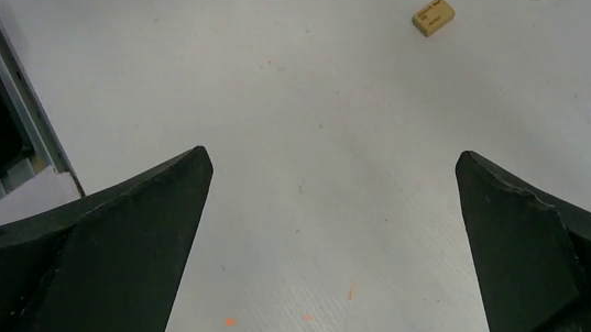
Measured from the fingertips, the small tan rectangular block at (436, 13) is 27 cm away.
